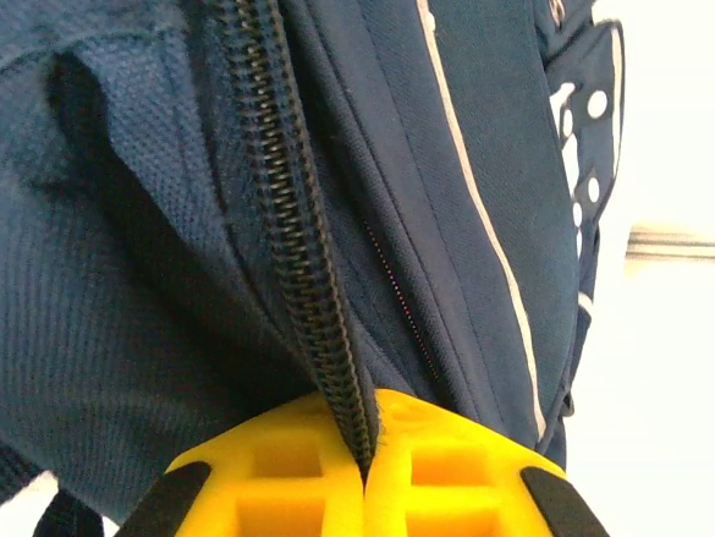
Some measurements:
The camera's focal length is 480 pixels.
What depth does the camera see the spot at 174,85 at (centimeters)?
I'd estimate 6.1 cm.

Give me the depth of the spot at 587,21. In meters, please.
Its depth is about 0.280 m.

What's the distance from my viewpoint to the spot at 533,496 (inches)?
I'd estimate 2.3 in.

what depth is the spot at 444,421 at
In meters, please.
It's roughly 0.076 m from the lens.

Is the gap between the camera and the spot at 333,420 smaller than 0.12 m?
Yes.

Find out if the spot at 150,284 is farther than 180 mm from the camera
No.

